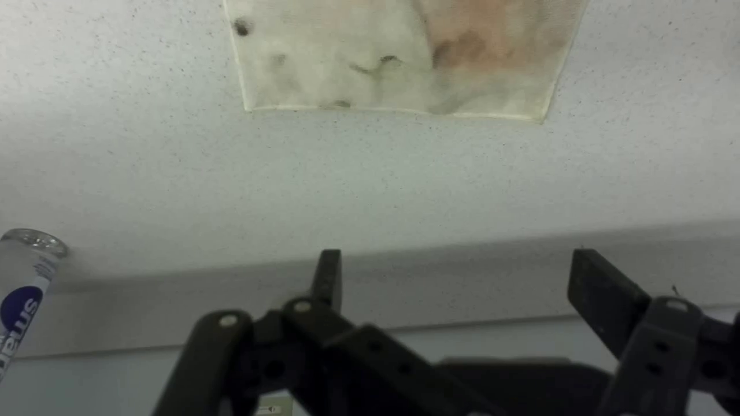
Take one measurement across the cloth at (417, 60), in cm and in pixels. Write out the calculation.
Real span: about 28.6 cm
Opposite edges: (237, 60), (563, 60)
Span in the image = 563 - 237 = 326 px
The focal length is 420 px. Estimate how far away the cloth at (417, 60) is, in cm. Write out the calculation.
Distance = focal length * real span / span in the image = 420 * 28.6 / 326 = 36.8 cm
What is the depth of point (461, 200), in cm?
52.3
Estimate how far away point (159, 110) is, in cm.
40.8
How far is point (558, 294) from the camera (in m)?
0.605
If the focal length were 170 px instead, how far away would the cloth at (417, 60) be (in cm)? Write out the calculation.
Distance = focal length * real span / span in the image = 170 * 28.6 / 326 = 14.9 cm
